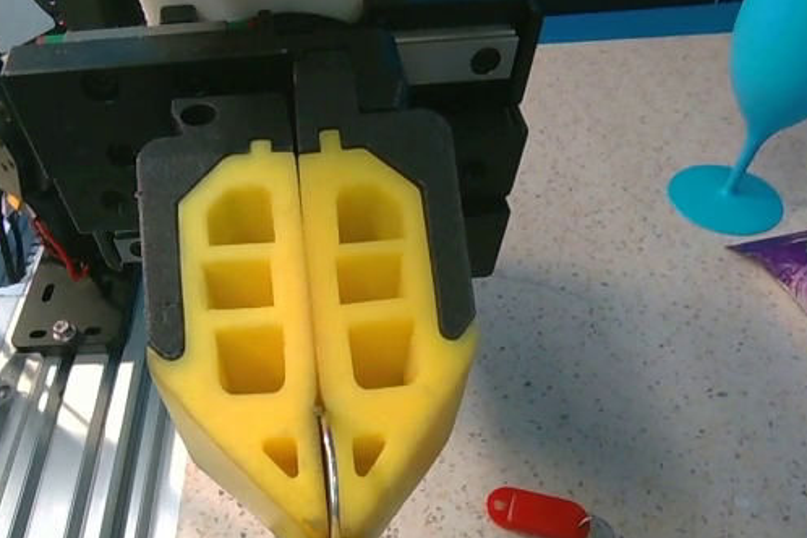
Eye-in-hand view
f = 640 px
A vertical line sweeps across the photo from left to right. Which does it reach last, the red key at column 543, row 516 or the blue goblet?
The blue goblet
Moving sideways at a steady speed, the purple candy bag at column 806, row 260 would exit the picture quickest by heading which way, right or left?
Right
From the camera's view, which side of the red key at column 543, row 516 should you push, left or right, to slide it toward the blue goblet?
Left
